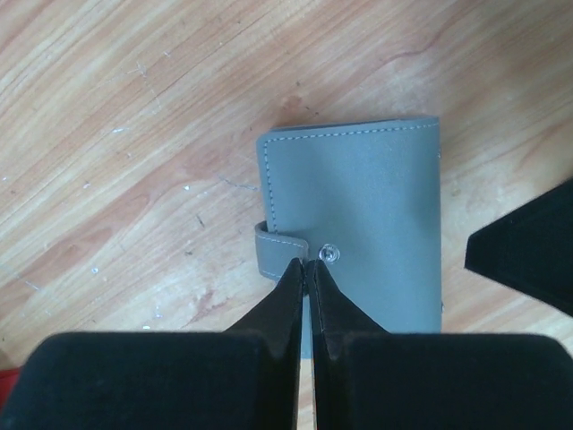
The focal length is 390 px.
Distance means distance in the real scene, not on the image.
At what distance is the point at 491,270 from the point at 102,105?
0.17 m

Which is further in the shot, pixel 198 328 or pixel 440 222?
pixel 198 328

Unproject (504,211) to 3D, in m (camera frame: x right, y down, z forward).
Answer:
(0.102, -0.001, 0.174)

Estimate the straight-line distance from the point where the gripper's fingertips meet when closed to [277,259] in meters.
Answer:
0.02

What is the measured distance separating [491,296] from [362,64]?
128 mm

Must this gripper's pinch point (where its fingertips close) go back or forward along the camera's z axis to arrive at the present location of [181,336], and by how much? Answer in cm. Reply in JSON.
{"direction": "back", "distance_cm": 11.4}

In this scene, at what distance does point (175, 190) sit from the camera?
18.9cm

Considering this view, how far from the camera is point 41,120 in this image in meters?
0.19

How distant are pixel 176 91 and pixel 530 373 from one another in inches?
6.89

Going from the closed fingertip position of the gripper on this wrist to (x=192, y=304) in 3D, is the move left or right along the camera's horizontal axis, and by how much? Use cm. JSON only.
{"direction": "left", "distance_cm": 5.8}

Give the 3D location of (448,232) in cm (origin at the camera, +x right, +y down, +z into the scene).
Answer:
(7.8, 0.8, 18.0)

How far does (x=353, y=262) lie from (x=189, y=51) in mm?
116

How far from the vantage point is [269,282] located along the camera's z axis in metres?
0.20

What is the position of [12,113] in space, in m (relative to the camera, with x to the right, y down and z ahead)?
(-0.127, -0.047, 0.188)

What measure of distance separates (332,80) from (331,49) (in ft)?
0.04

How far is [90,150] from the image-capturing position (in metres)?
0.19

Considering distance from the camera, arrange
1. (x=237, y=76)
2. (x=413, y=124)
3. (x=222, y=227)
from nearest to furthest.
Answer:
1. (x=413, y=124)
2. (x=237, y=76)
3. (x=222, y=227)

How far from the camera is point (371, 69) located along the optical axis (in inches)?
6.47

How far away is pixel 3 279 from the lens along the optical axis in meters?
0.21

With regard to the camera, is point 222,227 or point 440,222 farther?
point 222,227

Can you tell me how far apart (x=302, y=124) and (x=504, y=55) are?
9.1cm

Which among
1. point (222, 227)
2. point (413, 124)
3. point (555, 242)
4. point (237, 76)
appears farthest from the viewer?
point (222, 227)

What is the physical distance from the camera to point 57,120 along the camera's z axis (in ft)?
0.61

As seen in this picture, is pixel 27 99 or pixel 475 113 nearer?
pixel 475 113

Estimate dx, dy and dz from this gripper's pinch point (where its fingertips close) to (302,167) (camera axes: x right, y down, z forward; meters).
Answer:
(-0.003, -0.039, 0.008)

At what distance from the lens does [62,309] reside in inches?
8.46

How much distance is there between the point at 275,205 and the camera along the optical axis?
16.2cm
